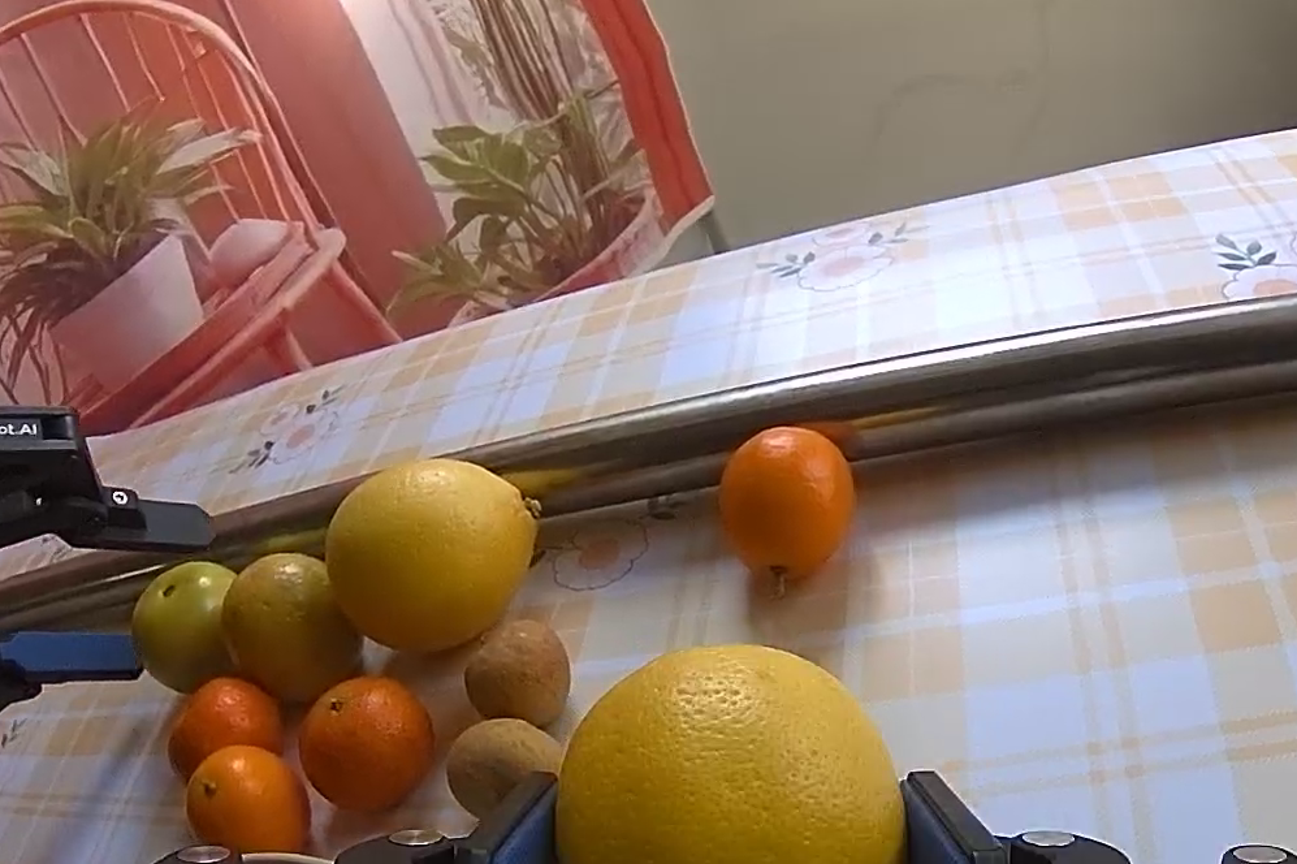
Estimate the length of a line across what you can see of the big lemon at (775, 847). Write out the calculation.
Real size ~ 4.3 cm
Edge pixels: (557, 847), (903, 847)
Apparent size = 903 - 557 = 346 px
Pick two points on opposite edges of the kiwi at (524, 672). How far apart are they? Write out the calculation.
Real size ~ 2.7 cm
Edge pixels: (468, 662), (570, 680)
Apparent size = sqrt((570 - 468)**2 + (680 - 662)**2) = 104 px
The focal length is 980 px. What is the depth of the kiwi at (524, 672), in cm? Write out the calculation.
Depth = focal length * real size / apparent size = 980 * 2.7 / 104 = 25.4 cm
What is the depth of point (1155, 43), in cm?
111.6
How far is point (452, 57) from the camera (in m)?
0.876
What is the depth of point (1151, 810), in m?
0.184
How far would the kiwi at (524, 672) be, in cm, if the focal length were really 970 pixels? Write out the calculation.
Depth = focal length * real size / apparent size = 970 * 2.7 / 104 = 25.2 cm
